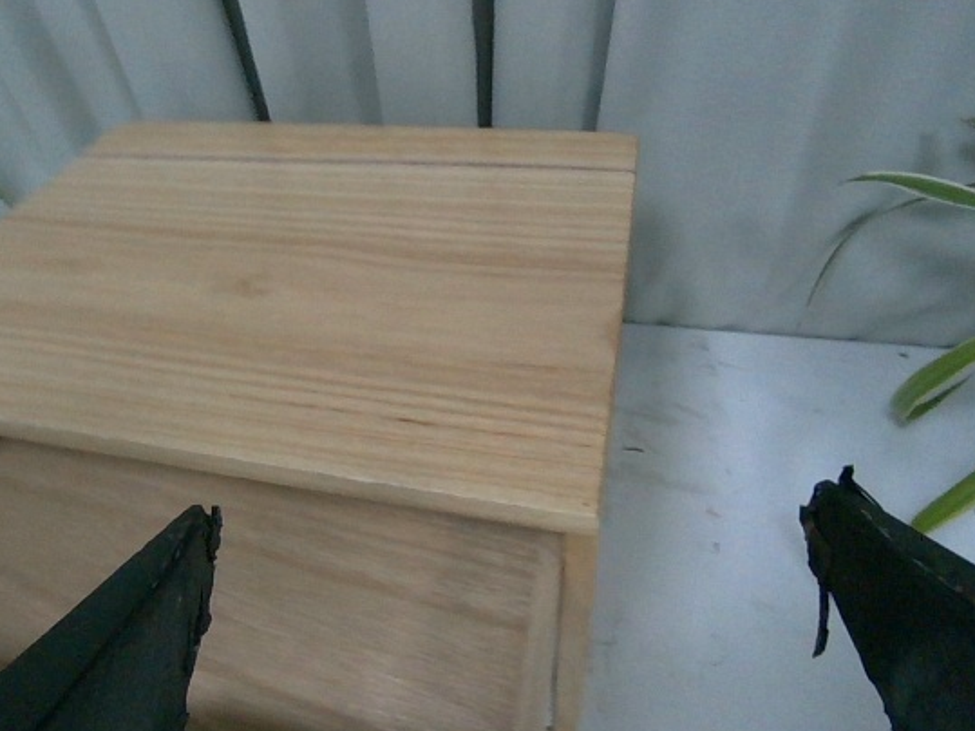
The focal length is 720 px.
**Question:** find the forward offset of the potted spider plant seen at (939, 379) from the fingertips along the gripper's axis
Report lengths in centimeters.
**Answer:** Approximately 26.6 centimeters

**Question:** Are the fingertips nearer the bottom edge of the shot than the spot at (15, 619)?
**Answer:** No

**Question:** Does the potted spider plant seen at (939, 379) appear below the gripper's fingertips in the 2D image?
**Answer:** No

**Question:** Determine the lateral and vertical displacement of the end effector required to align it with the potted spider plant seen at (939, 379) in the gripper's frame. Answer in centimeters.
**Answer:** Right by 28.5 centimeters and down by 14.8 centimeters

